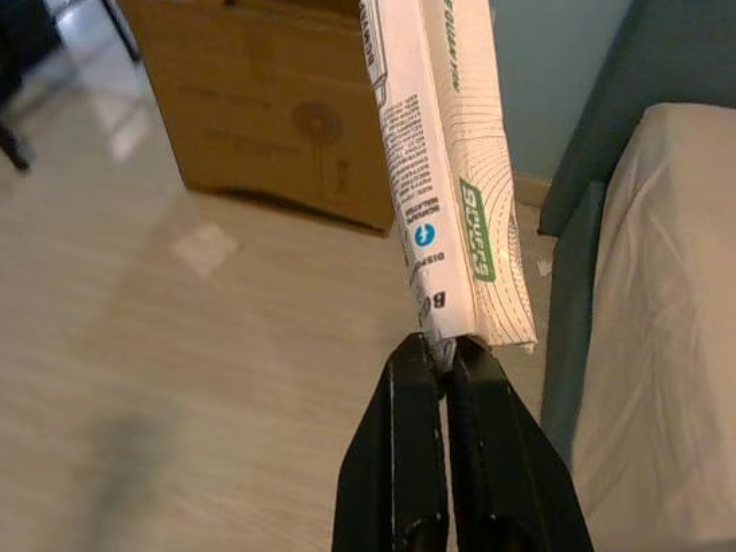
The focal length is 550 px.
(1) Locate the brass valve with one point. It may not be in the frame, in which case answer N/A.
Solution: N/A
